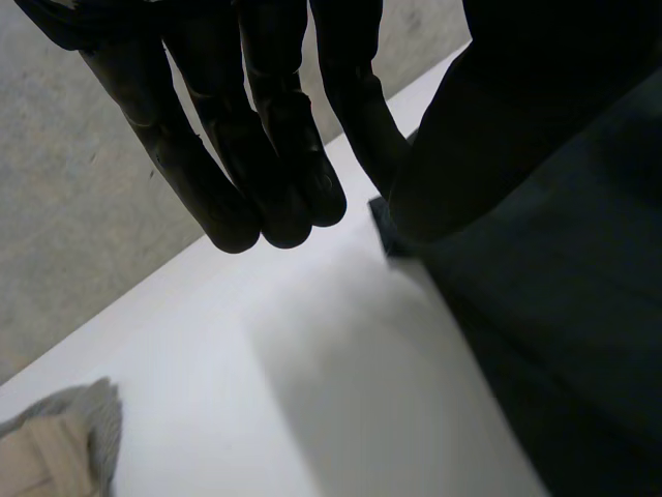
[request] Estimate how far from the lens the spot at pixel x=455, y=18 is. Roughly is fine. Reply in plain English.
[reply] Looks like 566 millimeters.
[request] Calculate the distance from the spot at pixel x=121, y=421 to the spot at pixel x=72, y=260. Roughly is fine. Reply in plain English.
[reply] Around 302 millimeters.
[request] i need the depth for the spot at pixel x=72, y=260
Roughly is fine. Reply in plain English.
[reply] Looks like 479 millimeters.
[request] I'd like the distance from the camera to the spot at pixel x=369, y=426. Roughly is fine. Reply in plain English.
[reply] Its depth is about 154 millimeters.
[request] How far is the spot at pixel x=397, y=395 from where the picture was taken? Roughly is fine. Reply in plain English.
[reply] Roughly 159 millimeters from the viewpoint.
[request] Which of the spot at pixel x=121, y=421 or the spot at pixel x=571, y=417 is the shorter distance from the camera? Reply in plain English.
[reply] The spot at pixel x=571, y=417 is nearer.
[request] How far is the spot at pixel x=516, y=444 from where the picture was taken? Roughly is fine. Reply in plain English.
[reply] It's roughly 121 millimeters from the lens.
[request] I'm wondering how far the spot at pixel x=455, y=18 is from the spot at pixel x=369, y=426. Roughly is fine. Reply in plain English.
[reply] It comes to 592 millimeters.
